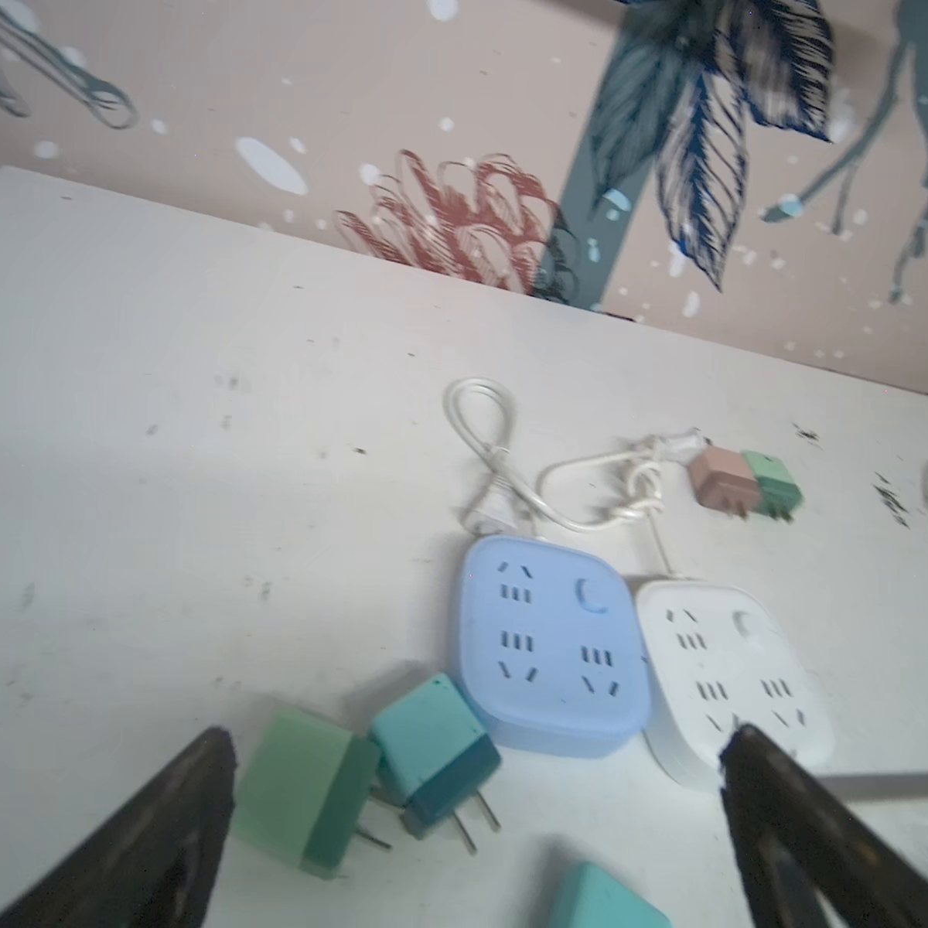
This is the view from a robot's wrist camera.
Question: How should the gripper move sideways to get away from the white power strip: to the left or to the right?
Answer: left

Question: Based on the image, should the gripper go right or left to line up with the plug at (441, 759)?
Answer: left

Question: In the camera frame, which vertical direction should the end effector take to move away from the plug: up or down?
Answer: up

